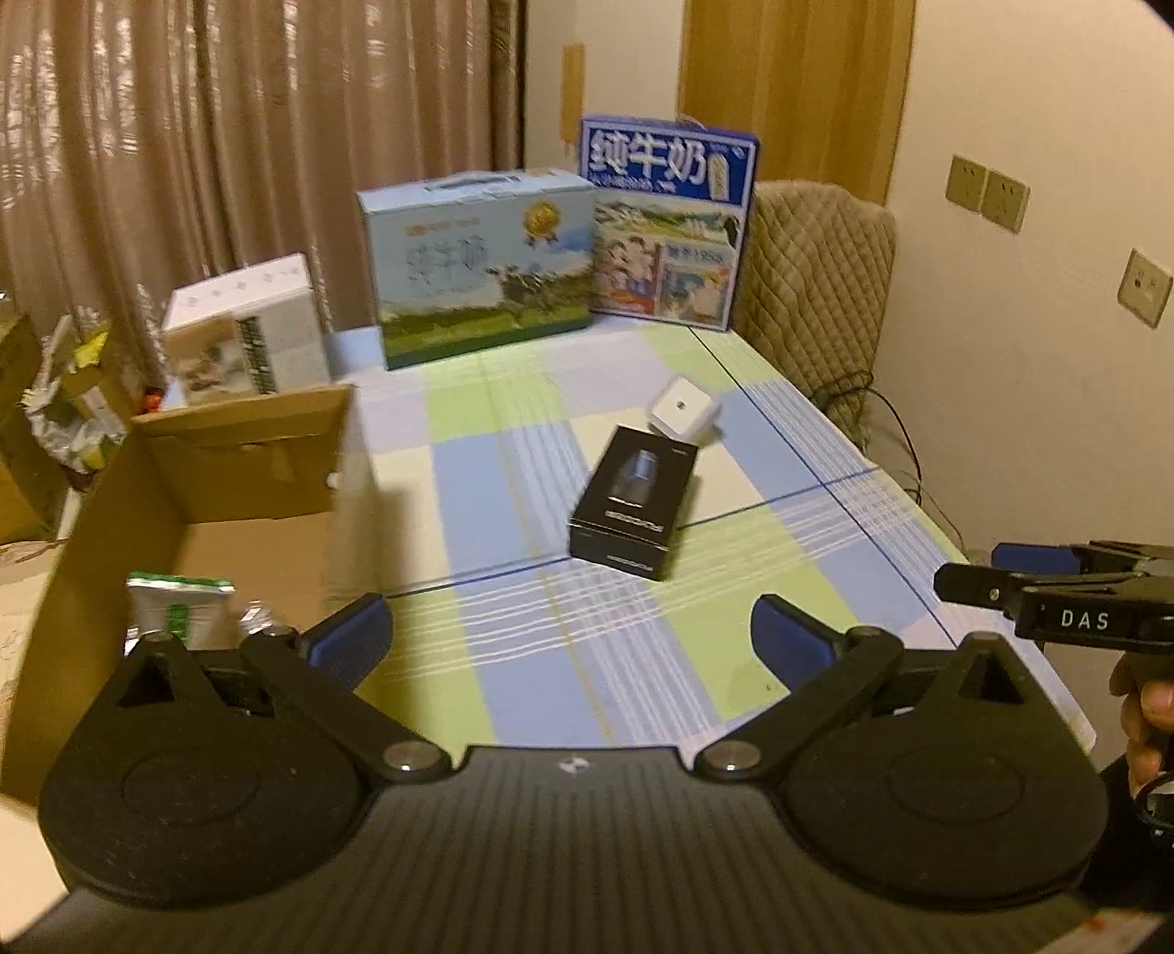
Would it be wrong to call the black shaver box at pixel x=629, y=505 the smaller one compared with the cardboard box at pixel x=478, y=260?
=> no
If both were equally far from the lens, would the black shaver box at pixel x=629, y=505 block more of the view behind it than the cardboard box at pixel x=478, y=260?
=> no
